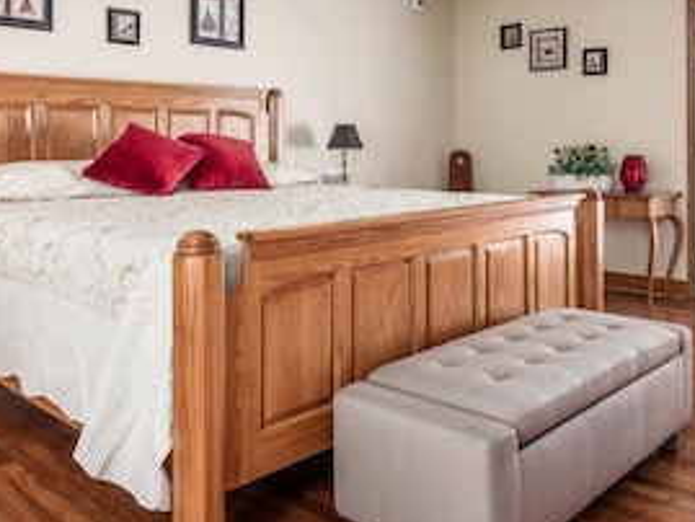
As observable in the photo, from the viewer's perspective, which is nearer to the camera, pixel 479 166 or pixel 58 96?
pixel 58 96

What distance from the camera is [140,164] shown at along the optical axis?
11.5 feet

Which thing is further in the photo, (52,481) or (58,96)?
(58,96)

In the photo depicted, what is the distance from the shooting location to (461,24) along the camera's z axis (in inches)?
245

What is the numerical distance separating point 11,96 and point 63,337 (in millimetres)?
1849

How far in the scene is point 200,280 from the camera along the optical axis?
5.83 feet

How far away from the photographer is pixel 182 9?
446cm

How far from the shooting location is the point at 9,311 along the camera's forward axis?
279 cm

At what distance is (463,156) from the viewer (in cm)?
622

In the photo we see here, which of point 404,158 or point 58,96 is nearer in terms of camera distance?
point 58,96

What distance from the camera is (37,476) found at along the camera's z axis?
2.64 metres

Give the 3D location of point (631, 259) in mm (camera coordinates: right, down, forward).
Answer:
(2075, -18, 5379)

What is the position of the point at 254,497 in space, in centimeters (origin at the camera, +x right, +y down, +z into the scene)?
(-28, 72, 245)

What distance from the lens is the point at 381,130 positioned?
5.72m

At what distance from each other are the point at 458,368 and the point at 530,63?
4255 mm

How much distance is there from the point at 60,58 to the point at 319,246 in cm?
258

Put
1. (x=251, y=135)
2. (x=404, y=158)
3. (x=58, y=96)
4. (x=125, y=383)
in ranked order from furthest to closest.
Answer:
(x=404, y=158) → (x=251, y=135) → (x=58, y=96) → (x=125, y=383)

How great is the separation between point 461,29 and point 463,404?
4.97 meters

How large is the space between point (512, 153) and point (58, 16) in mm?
3529

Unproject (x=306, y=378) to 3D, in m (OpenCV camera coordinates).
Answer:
(-0.11, 0.32, 2.16)

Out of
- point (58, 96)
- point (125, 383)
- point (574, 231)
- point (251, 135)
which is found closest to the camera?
point (125, 383)

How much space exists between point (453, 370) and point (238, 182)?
2067 mm

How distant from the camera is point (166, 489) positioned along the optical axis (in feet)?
6.34
